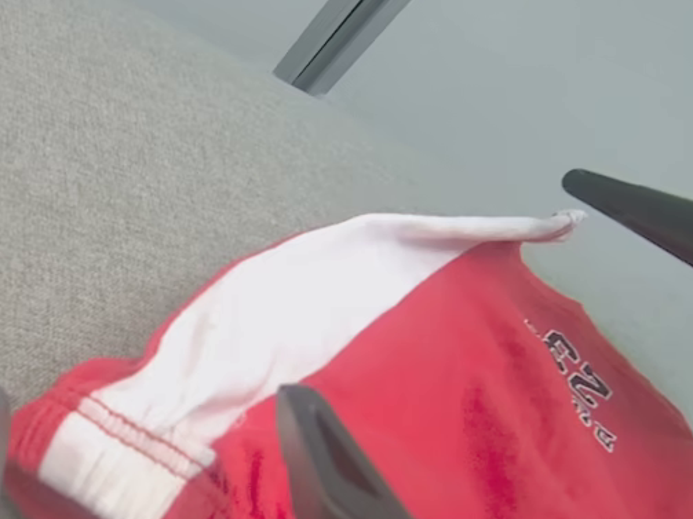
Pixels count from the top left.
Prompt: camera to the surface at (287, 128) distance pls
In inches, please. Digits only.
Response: 12.4

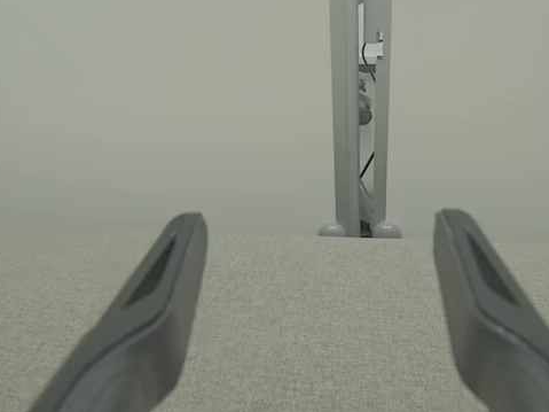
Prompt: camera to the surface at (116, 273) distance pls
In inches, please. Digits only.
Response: 17.0

